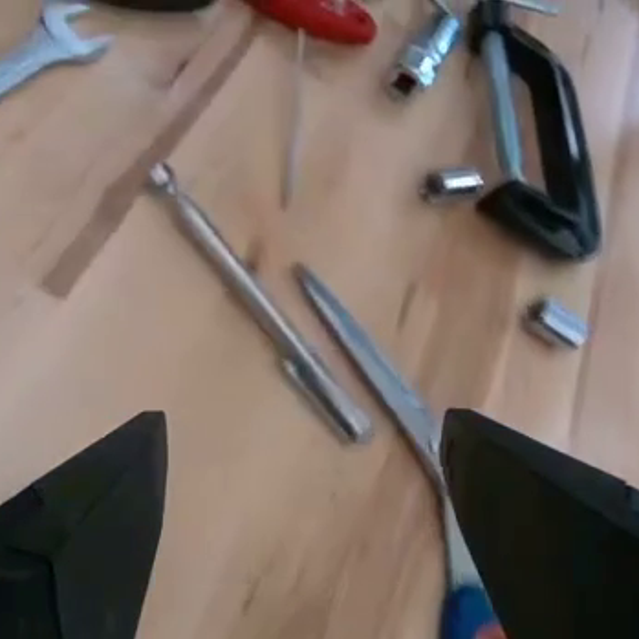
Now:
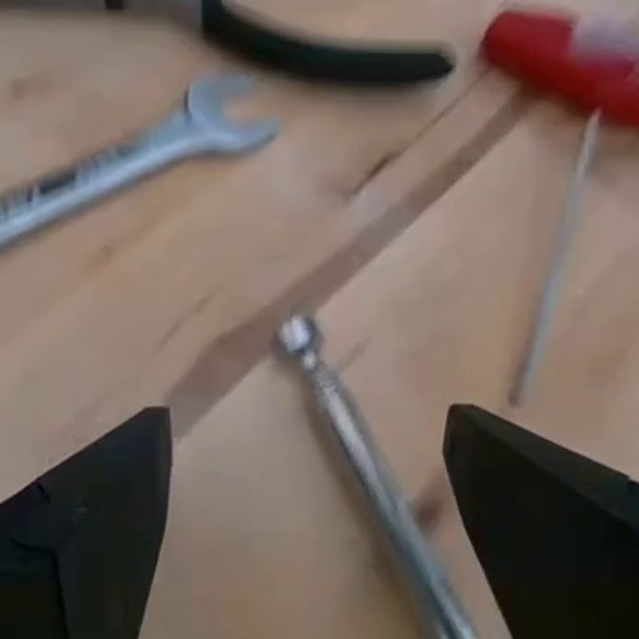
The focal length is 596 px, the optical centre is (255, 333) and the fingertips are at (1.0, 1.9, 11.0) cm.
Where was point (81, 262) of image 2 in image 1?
[6, 141]
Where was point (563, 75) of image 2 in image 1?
[278, 1]
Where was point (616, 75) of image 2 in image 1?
[311, 0]
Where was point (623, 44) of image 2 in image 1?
out of view
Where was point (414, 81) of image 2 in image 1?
[190, 8]
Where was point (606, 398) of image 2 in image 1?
[330, 198]
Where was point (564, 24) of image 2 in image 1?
out of view
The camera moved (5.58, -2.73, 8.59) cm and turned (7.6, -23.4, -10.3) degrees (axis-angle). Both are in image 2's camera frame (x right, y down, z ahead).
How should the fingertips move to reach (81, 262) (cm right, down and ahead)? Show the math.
Same point in image 1: (6, 141)
Lens distortion: small
With the camera's turn undone = (6, 141) rotated by (-7.6, 23.4, 10.3) degrees = (292, 219)
Shift in x = 292 - 81 = 211 px
Pixels from centre = 292 - 255 = 37 px
Depth = (focal length × move right - pixels from centre × move ahead) / shift = (596 × 5.58 - 37 × 8.59) / 211 = (3325.68 - 317.83) / 211 = 3007.85 / 211 = 14.3 cm
Right of the camera = (x - centre x) × depth / focal length = (81 - 255) × 14.3 / 596 = -4.2 cm
Down from the camera = (y - centre y) × depth / focal length = (262 - 333) × 14.3 / 596 = -1.7 cm
From the fingertips = (right, down, depth) - fingertips = (-4.2, -1.7, 14.3) - (1.0, 1.9, 11.0) = (-5.2, -3.6, 3.3) cm
Between the fingers? no
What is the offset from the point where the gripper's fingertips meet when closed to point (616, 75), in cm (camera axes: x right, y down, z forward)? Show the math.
Same point in image 1: (311, 0)
Lens distortion: small, but the parallax is too slight for a reliable depth
Depth by eye ≈ 17.3 cm
Right of the camera ≈ 10.6 cm
Down from the camera ≈ -7.6 cm
From the fingertips = (right, down, depth) - fingertips = (10.6, -7.6, 17.3) - (1.0, 1.9, 11.0) = (9.6, -9.5, 6.3) cm
Between the fingers? no
